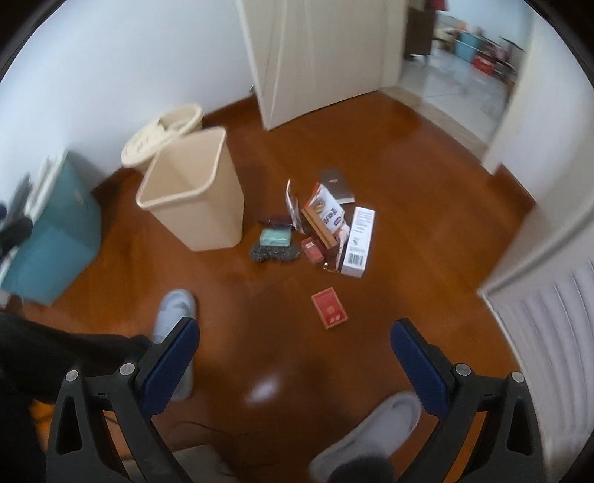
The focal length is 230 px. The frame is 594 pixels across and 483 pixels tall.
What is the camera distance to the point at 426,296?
527 millimetres

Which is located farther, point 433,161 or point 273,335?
point 433,161

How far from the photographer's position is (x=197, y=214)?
467 mm

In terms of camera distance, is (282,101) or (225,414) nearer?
(225,414)

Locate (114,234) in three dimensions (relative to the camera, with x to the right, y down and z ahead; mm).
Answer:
(-738, -83, 724)

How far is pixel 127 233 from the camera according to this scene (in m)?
0.71

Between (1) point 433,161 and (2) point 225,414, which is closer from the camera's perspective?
(2) point 225,414

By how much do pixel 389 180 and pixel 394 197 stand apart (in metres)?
0.08

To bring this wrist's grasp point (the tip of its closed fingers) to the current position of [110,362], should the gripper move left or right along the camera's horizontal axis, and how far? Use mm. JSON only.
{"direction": "left", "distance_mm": 361}

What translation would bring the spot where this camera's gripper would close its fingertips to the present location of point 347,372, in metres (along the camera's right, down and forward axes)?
(0.119, 0.233, 0.338)

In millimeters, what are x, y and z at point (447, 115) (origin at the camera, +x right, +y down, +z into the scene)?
(888, -810, 933)

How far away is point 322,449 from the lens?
0.39 m

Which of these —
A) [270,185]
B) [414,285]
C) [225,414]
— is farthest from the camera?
[270,185]

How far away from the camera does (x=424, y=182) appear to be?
0.70 meters

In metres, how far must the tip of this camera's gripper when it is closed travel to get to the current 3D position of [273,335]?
0.42

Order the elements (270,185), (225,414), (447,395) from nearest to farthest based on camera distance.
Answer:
1. (447,395)
2. (225,414)
3. (270,185)

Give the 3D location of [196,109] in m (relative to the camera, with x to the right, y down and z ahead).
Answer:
(-0.391, -0.573, 0.718)

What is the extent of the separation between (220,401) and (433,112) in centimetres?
158.9

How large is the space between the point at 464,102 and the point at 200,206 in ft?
6.11

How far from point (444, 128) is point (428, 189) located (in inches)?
21.60

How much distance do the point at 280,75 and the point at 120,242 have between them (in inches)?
35.11

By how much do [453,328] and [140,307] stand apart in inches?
35.28

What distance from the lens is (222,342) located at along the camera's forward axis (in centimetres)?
52.1

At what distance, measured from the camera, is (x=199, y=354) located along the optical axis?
50.9cm

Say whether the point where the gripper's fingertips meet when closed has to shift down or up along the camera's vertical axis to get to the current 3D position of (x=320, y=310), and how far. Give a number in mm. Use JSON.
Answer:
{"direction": "down", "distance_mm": 91}

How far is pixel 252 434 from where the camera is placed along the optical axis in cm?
41.2

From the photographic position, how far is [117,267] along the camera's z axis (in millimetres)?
651
